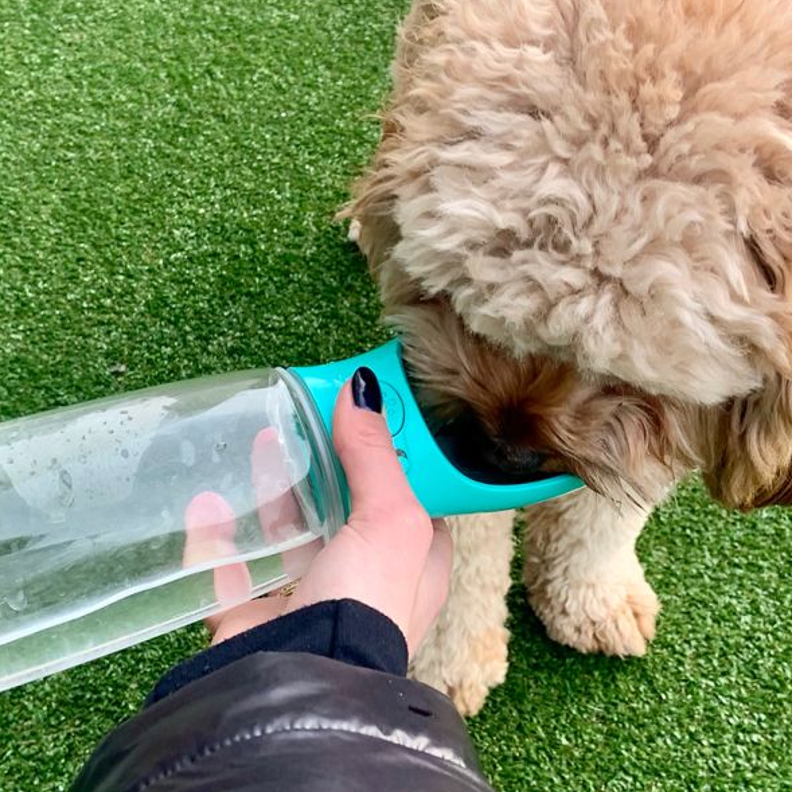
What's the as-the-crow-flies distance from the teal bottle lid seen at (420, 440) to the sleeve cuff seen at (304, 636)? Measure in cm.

8.9 cm.

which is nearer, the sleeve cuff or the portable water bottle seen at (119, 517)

The sleeve cuff.

